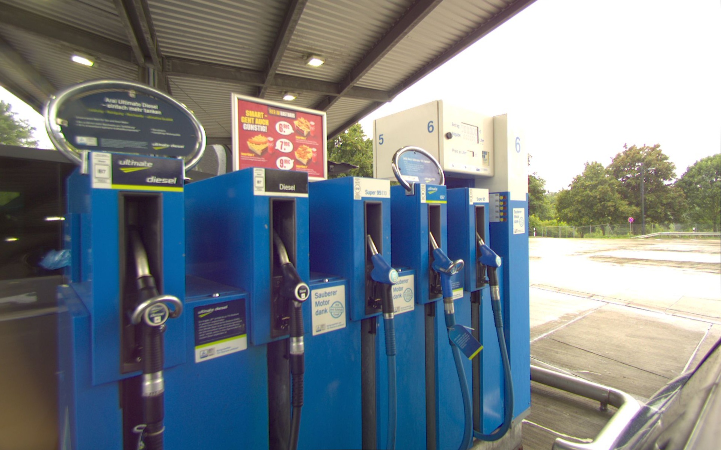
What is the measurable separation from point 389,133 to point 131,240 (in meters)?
1.41

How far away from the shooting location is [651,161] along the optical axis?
48.0 meters

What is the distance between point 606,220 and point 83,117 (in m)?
55.6

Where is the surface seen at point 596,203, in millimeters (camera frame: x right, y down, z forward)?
(31621, -2156, 48915)

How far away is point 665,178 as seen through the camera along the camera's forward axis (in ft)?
156

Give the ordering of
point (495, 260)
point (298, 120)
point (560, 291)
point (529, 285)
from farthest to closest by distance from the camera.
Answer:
point (495, 260)
point (529, 285)
point (560, 291)
point (298, 120)

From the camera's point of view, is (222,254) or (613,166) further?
(613,166)

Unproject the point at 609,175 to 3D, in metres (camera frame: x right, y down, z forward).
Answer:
(32.92, -5.65, 48.32)

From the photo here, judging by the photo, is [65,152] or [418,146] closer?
[418,146]

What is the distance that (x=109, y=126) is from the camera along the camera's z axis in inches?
543

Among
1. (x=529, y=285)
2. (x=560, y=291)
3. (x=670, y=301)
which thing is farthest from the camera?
(x=529, y=285)

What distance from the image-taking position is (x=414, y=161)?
1.82 meters

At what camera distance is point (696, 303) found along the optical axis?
22.6 ft

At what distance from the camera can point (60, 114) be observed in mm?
12873

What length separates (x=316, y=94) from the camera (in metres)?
1.62

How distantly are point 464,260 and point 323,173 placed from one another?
13.4 metres

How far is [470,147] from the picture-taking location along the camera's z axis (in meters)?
1.75

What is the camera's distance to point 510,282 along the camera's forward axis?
372 inches

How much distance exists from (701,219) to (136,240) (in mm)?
67021

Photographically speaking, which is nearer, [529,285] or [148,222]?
[148,222]

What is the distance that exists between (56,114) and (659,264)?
21.8m

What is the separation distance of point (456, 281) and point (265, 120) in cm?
895

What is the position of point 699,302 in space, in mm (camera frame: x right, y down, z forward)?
(6402, 1467, 6940)
